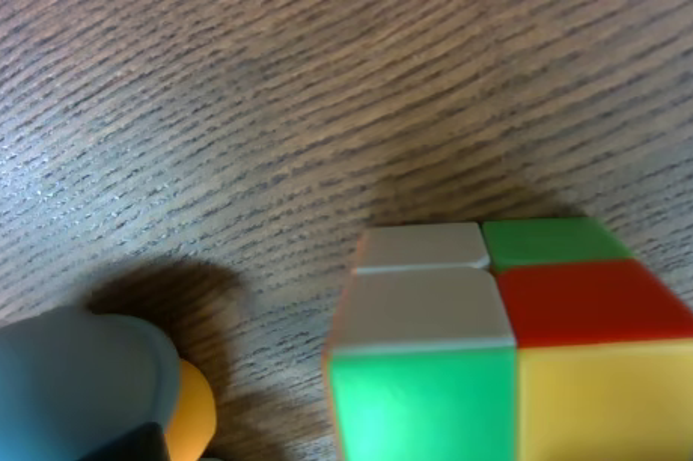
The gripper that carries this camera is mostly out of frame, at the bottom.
In the wrist camera view, aligning the jaws with the multicoloured two-by-two puzzle cube seen at (520, 374) takes a move of 0.02 m to the right and 0.03 m up.
The multicoloured two-by-two puzzle cube seen at (520, 374) sits 0.06 m from the camera.
